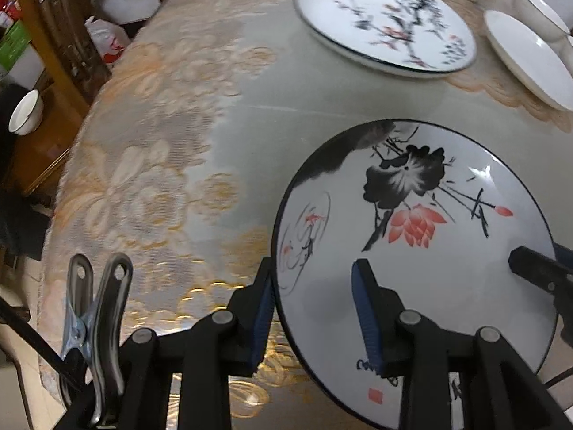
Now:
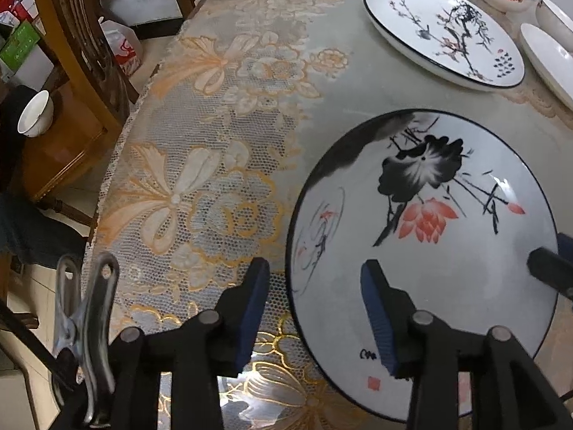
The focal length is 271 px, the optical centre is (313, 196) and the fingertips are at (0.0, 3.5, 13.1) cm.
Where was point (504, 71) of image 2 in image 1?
[453, 58]
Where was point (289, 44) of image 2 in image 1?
[224, 45]
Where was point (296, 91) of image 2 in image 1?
[218, 91]
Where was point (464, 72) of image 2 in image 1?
[399, 60]
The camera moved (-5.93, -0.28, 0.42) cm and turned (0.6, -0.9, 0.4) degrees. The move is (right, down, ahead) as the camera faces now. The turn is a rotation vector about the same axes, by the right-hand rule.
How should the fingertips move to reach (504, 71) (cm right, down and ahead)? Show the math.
Match in image 1: (453, 58)
Lens distortion: too large to triangulate
Depth: about 20.4 cm
Right of the camera: about 19.5 cm
Down from the camera: about -12.7 cm
From the fingertips = (right, down, depth) - fingertips = (19.5, -12.7, 20.4) - (0.0, 3.5, 13.1) = (19.5, -16.2, 7.3) cm
Between the fingers? no
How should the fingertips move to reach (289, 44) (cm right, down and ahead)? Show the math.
Match in image 1: (224, 45)
Lens distortion: too large to triangulate
Depth: about 21.0 cm
Right of the camera: about -2.0 cm
Down from the camera: about -13.3 cm
From the fingertips = (right, down, depth) - fingertips = (-2.0, -13.3, 21.0) - (0.0, 3.5, 13.1) = (-2.0, -16.8, 7.9) cm
Between the fingers? no
